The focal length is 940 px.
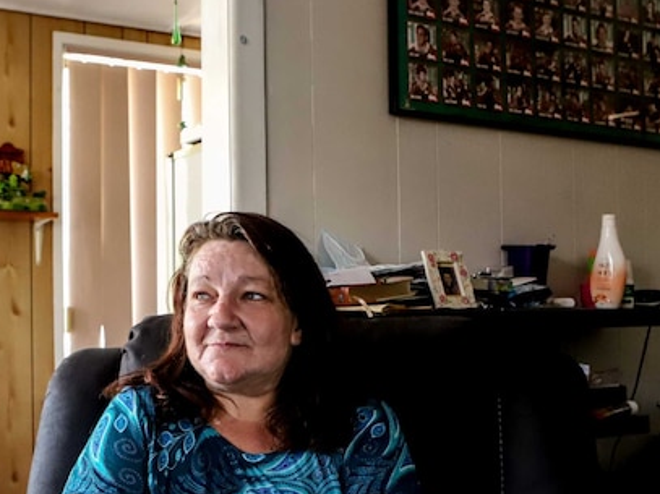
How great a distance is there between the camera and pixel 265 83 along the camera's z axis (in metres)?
2.05

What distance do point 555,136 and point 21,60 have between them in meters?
2.32

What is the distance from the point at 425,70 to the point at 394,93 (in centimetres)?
10

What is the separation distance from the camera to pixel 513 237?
7.98ft

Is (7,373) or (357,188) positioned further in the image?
(7,373)

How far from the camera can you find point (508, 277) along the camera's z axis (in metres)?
2.21

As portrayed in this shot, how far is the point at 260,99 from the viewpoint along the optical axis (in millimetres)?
2032

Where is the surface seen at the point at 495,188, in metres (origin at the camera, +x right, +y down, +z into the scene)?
(0.40, -0.14, 2.41)

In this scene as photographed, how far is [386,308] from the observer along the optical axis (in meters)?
1.91

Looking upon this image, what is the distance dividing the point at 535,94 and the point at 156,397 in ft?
4.72

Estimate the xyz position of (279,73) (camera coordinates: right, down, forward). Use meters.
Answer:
(-0.11, -0.37, 2.07)

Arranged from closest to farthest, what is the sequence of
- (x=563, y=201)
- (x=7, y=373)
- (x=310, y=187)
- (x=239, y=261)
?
(x=239, y=261) < (x=310, y=187) < (x=563, y=201) < (x=7, y=373)

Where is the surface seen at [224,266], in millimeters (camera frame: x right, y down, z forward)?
(-164, 30, 1457)

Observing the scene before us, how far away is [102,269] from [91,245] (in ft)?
0.38

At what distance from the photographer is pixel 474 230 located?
7.75ft

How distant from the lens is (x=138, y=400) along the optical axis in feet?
4.59

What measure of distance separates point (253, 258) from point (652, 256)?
5.25 ft

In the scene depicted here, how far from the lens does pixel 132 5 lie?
391cm

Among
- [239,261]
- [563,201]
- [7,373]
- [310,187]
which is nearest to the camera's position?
[239,261]

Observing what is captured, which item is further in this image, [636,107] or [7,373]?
[7,373]

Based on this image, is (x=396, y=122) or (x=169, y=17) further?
(x=169, y=17)

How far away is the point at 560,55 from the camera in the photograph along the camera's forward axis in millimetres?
2515

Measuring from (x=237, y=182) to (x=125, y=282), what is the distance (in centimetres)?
220
